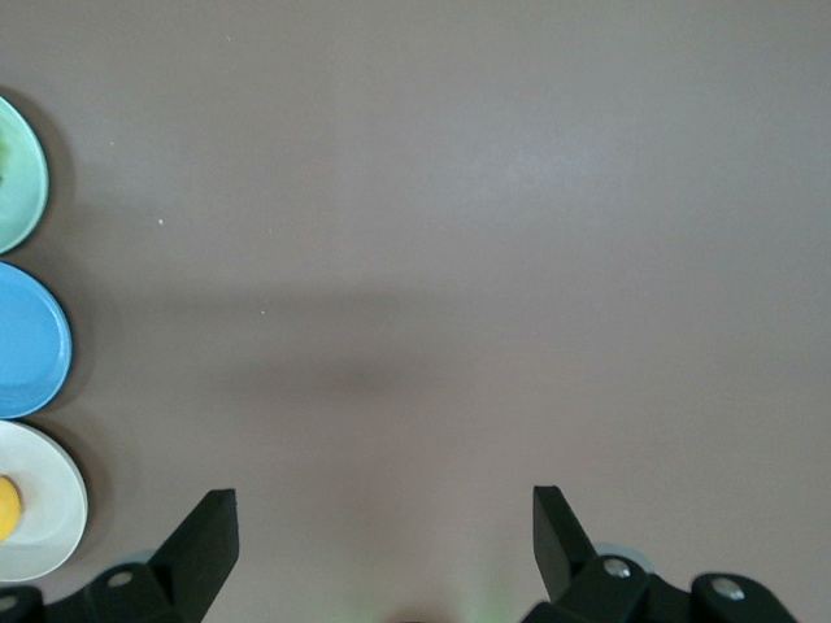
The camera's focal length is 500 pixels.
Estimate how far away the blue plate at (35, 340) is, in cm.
61.5
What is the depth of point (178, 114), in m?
0.563
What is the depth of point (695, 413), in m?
0.603
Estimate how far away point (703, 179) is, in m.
0.553
